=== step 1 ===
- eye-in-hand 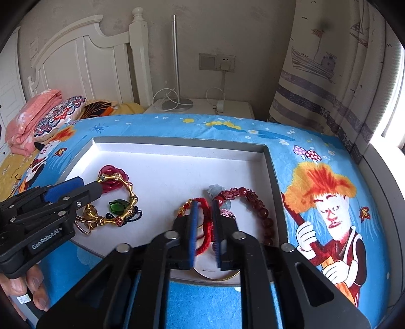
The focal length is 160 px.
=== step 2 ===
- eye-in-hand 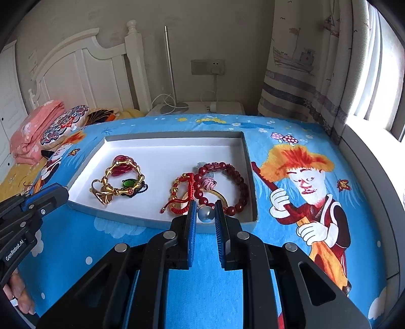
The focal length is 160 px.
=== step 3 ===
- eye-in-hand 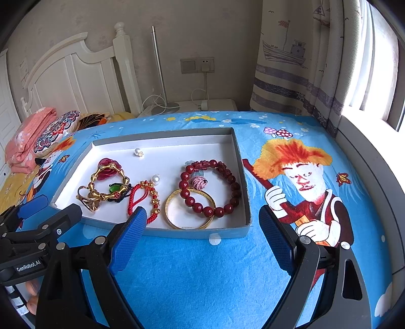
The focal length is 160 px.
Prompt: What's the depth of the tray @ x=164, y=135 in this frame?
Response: 26.5 centimetres.

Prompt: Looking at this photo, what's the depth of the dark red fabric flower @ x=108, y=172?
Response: 21.9 centimetres.

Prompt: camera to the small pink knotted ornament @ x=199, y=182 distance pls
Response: 19.0 centimetres.

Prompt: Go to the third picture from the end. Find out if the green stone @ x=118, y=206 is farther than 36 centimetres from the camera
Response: Nope.

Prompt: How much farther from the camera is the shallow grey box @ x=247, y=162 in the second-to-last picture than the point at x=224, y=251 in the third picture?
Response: 7.5 centimetres.

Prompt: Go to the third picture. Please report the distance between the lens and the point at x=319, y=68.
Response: 26.9 centimetres.

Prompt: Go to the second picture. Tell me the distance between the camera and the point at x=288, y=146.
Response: 28.3 centimetres.

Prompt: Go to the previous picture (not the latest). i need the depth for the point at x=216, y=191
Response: 20.7 centimetres.

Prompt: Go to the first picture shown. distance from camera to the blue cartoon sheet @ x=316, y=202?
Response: 17.0 centimetres.

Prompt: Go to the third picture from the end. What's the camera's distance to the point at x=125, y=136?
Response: 22.3 centimetres.

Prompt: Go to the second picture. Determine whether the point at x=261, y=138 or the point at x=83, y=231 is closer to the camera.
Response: The point at x=83, y=231.

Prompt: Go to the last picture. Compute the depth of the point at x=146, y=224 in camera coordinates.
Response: 10.9 centimetres.

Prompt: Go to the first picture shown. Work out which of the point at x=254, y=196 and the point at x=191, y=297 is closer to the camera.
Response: The point at x=191, y=297.

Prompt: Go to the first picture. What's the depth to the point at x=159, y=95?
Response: 79.7 centimetres.

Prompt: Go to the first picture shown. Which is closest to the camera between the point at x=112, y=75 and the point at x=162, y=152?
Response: The point at x=162, y=152.

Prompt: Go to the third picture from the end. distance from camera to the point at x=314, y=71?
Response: 32.8 centimetres.

